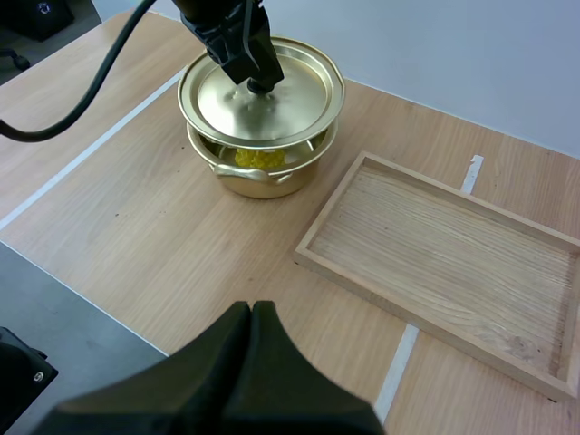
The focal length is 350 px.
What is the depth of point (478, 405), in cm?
29.5
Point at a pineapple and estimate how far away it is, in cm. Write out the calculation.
Pixel: (256, 159)
Opposite edges: (235, 159), (284, 160)
Size in the image = sqrt((284 - 235)**2 + (160 - 159)**2) = 49 px
Real size ~ 5.3 cm
Depth = focal length * real size / size in the image = 350 * 5.3 / 49 = 37.9 cm
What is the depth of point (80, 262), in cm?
36.9
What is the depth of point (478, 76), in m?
0.434
